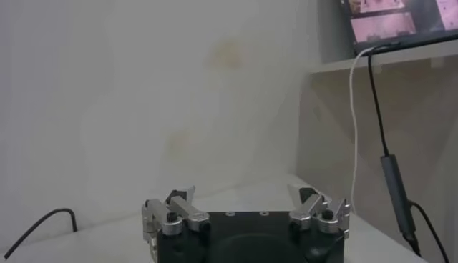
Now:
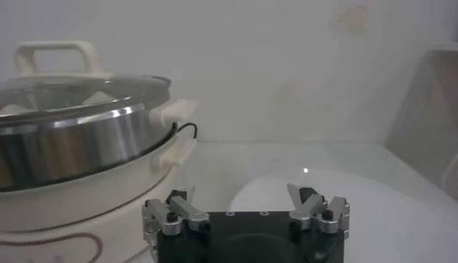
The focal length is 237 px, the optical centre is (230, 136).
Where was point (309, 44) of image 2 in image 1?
[189, 86]
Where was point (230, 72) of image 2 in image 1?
[103, 133]
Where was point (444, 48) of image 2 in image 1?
[315, 72]
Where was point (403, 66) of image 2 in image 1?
[289, 93]
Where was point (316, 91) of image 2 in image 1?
[211, 134]
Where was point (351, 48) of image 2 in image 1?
[234, 84]
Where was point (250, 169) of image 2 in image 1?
[142, 252]
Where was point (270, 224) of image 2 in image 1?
on the gripper
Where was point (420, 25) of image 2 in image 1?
[290, 54]
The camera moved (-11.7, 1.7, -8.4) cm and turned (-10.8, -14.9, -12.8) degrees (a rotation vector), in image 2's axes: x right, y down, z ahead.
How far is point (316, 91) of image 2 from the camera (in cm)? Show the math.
Same point in image 1: (211, 134)
Lens distortion: small
With the camera's turn undone = (211, 134) rotated by (10.8, 14.9, 12.8) degrees = (279, 91)
Shift in x = 279 - 316 = -37 px
Pixels from centre = 279 - 230 = 49 px
Depth = (focal length × move right - pixels from centre × move ahead) / shift = (237 × (-11.7) - 49 × (-8.4)) / (-37) = (-2772.9 - (-411.6)) / (-37) = -2361.3 / (-37) = 63.8 cm
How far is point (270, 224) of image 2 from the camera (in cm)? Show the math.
Same point in image 1: it moves with the camera, so can't triangulate
Depth by eye ≈ 15.1 cm
